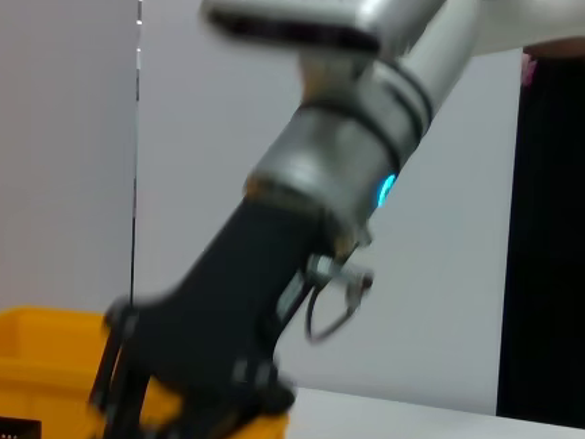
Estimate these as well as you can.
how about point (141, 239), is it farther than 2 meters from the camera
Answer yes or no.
no
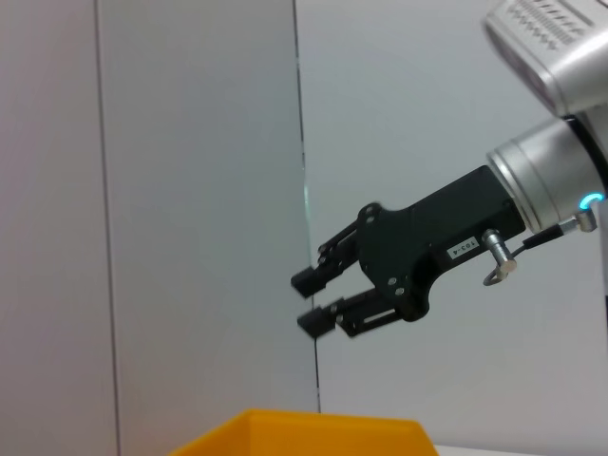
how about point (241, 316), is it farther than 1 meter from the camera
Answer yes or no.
no
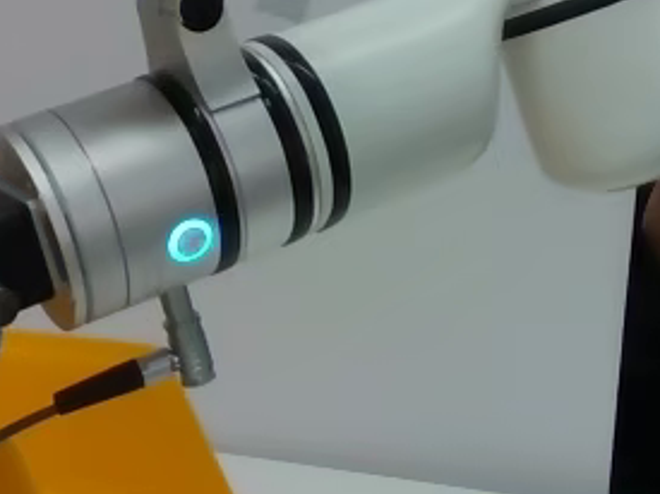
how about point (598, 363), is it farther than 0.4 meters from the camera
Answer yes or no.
yes
